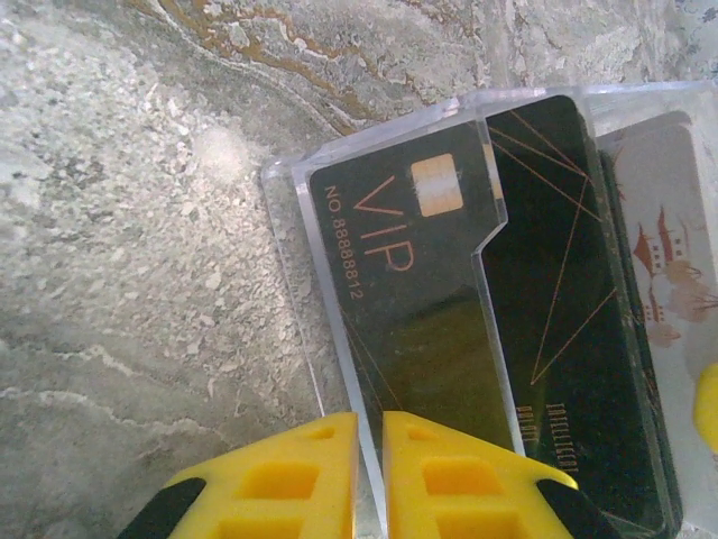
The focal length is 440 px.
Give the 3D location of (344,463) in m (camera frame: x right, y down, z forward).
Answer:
(-0.003, 0.030, 0.068)

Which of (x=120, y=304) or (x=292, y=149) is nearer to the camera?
(x=120, y=304)

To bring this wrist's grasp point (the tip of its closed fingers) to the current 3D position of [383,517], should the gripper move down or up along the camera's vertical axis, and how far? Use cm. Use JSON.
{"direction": "down", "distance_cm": 2.7}

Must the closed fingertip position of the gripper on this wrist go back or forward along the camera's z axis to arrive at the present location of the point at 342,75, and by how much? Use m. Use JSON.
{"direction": "forward", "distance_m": 0.025}

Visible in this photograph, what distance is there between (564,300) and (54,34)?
0.341 feet

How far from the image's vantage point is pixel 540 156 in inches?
3.42

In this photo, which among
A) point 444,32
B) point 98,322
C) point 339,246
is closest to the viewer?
point 98,322

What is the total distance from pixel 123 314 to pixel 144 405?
0.055 feet

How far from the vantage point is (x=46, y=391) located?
0.069 meters

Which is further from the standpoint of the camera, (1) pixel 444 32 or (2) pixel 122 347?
(1) pixel 444 32

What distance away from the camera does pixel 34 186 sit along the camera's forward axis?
0.071 metres

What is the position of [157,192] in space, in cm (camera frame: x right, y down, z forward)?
(-4.0, -1.5, 8.4)

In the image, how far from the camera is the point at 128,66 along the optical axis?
83 millimetres

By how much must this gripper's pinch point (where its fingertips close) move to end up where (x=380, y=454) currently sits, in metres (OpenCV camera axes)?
(0.002, 0.008, 0.009)

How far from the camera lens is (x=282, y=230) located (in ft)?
0.331

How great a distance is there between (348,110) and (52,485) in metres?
0.102

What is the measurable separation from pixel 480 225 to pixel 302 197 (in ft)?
0.140

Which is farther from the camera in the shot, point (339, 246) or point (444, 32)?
point (444, 32)

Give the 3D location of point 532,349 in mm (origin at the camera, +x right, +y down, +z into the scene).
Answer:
(33, 16, 88)

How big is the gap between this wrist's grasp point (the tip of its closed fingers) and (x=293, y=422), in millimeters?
18

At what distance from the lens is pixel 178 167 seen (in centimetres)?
8.7

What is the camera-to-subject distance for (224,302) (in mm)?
90

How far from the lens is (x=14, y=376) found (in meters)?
0.067

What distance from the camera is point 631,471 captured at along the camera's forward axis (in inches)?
3.44

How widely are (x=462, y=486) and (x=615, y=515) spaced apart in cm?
4.3

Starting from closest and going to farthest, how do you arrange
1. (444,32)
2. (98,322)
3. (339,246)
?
(98,322)
(339,246)
(444,32)

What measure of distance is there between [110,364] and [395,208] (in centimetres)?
6.0
